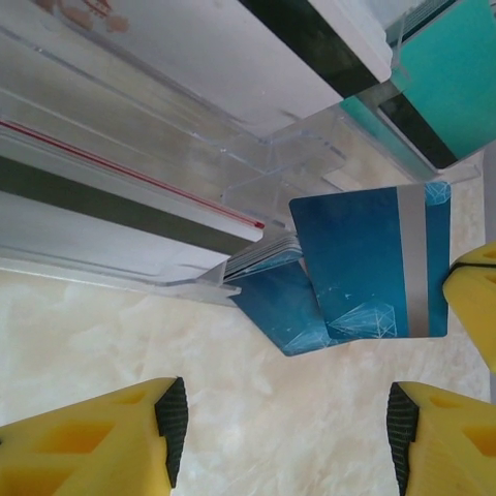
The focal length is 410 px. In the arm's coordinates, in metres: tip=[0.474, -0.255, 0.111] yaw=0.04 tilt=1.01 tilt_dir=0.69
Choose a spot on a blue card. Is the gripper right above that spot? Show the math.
Blue card: at (375, 245)
Going straight down, the gripper lands at: (94, 354)
Error right in the image ≈ 0.065 m
Error up in the image ≈ 0.041 m
Image right, in the arm's axes = (cos(yaw), sin(yaw)) = (cos(0.04), sin(0.04)) = (0.999, 0.040)
Image up, in the arm's axes = (-sin(yaw), cos(yaw)) = (-0.040, 0.999)
Move = error right · image right + error up · image up = 0.065 · (0.999, 0.040) + 0.041 · (-0.040, 0.999) = (0.063, 0.044) m
Goal = tip + move = (0.474, -0.255) + (0.063, 0.044) = (0.537, -0.211) m
Distance to move = √(0.063² + 0.044²) = 0.077 m
Lined up (within 0.02 m)? 0.077 ≥ 0.02, so no
